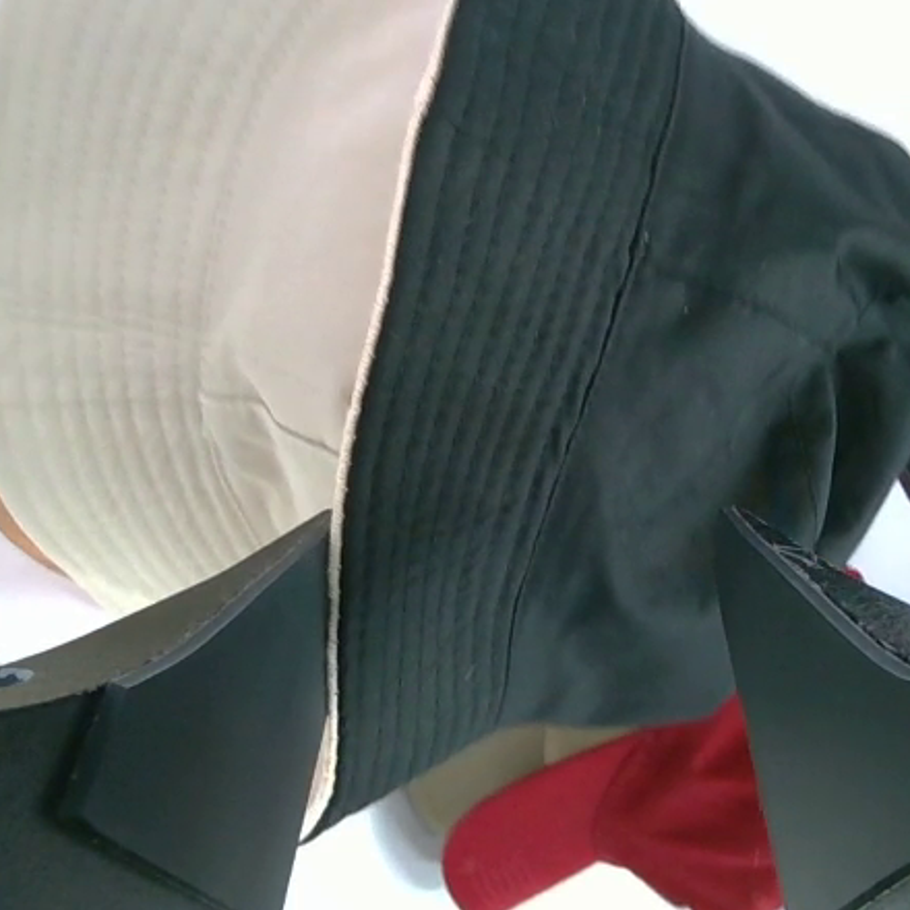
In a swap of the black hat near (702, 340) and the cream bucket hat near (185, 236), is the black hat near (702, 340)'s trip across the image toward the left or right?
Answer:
Left.
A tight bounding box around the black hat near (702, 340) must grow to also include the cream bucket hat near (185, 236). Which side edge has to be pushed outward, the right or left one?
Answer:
Left.
